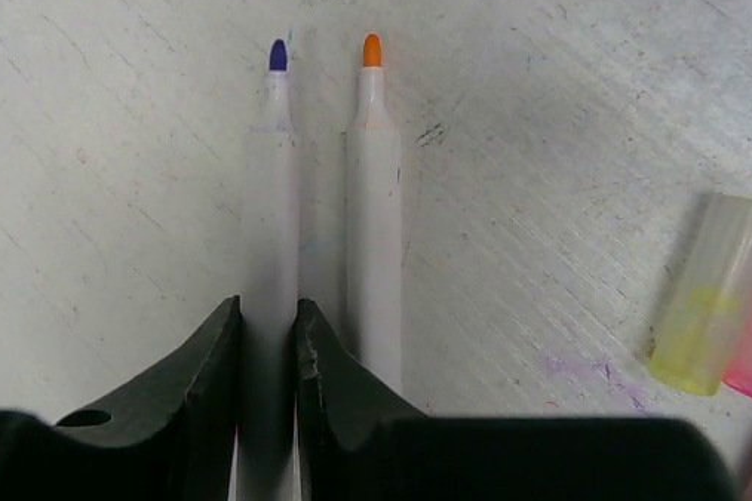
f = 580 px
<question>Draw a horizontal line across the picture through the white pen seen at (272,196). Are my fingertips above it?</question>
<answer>no</answer>
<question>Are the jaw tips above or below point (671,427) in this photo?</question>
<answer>above</answer>
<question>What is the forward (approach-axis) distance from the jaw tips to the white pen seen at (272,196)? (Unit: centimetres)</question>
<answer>0.8 cm</answer>
